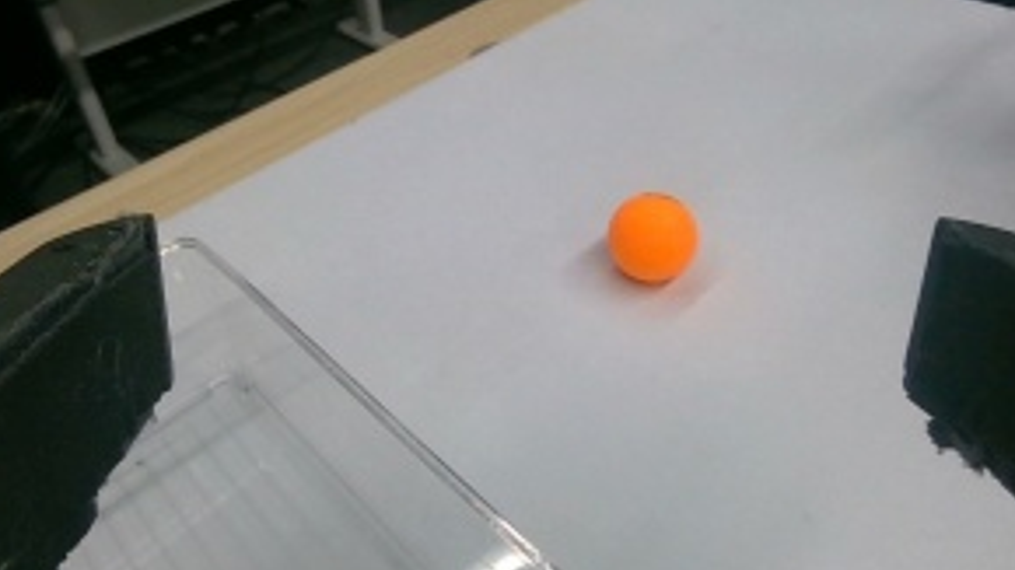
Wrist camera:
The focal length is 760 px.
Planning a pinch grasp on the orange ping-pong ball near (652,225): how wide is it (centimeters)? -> around 3.8cm
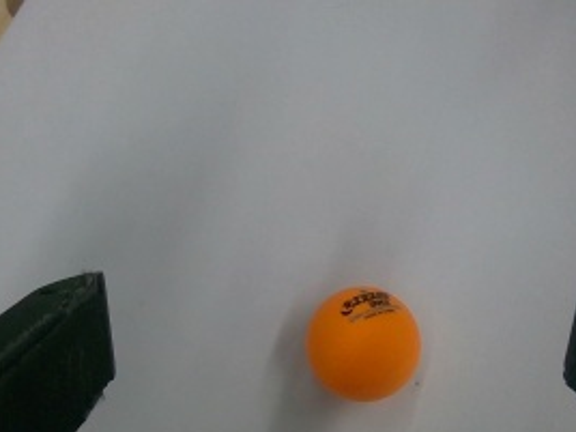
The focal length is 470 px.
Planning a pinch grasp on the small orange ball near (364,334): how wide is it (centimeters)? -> around 3.8cm
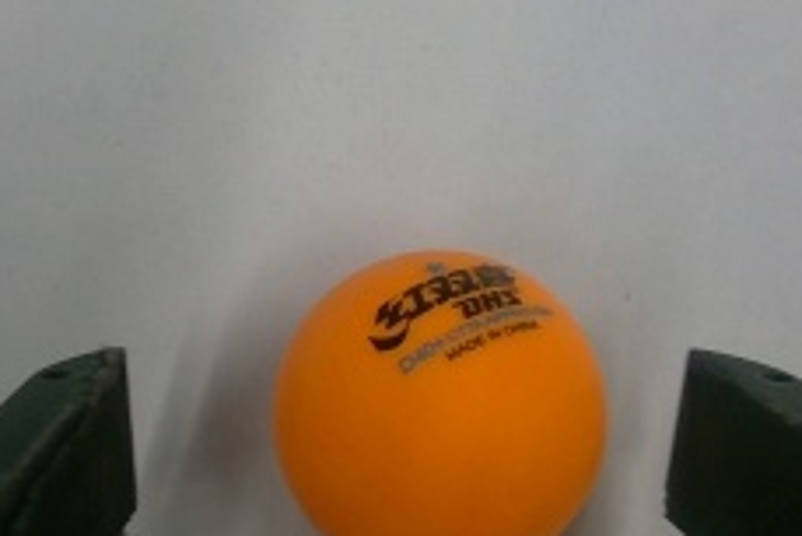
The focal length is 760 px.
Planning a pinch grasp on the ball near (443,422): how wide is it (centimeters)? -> around 4.0cm
